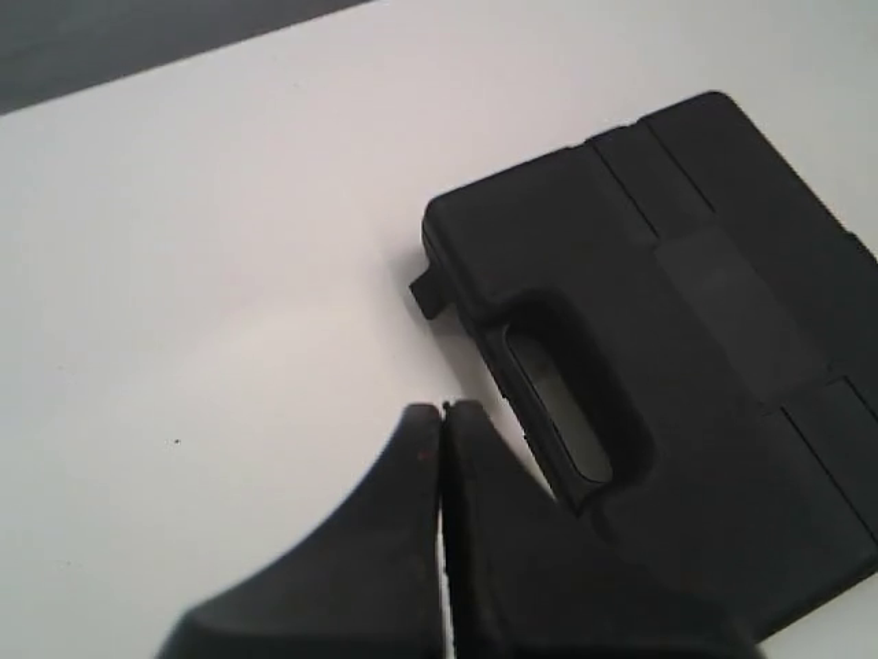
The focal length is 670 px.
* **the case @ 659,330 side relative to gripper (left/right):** right
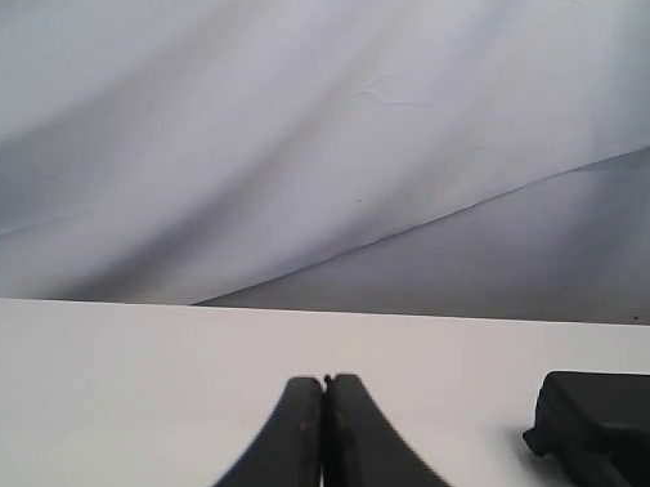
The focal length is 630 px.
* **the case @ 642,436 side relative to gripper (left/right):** right
